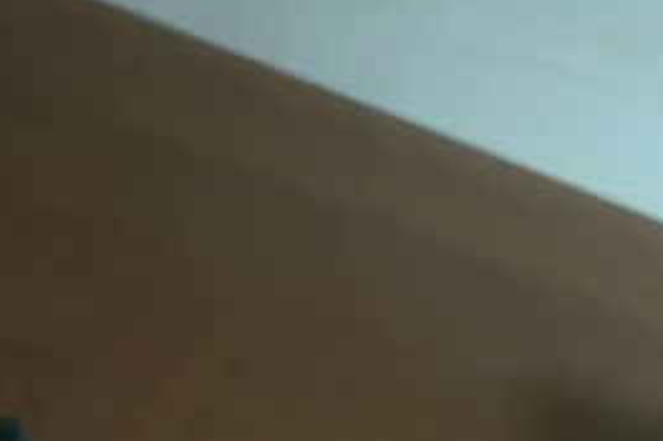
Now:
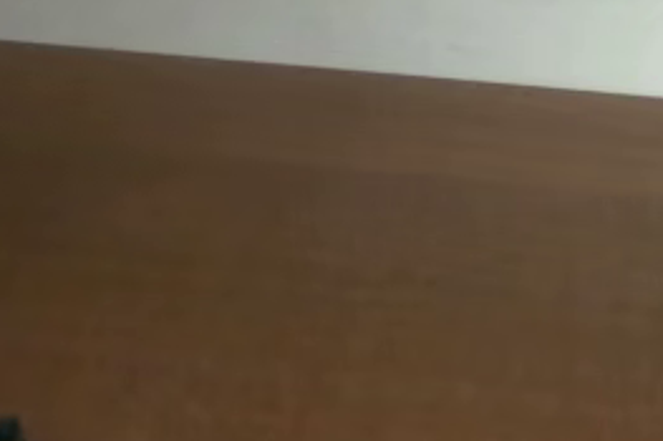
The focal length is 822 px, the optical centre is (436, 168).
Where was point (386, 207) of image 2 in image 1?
[263, 215]
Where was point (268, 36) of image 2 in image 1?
[186, 3]
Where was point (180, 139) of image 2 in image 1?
[65, 84]
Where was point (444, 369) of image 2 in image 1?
[283, 397]
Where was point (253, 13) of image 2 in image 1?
out of view
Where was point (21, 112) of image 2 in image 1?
out of view
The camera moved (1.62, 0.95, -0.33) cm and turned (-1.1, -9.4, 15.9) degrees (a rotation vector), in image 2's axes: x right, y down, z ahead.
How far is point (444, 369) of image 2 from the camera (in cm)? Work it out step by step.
Match in image 1: (283, 397)
Lens distortion: small
Corrected for the turn = (283, 397) rotated by (1.1, 9.4, -15.9) degrees = (483, 392)
Shift in x = 483 − 444 = 39 px
Pixels from centre = 483 − 436 = 47 px
Depth = (focal length × move right − pixels from centre × move ahead) ÷ shift = (822 × 1.62 − 47 × (-0.33)) ÷ 39 = (1331.64 − (-15.51)) ÷ 39 = 1347.15 ÷ 39 = 34.5 cm
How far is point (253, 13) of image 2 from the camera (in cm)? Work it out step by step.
Match in image 1: out of view, so can't triangulate
Depth by eye ≈ 63.0 cm
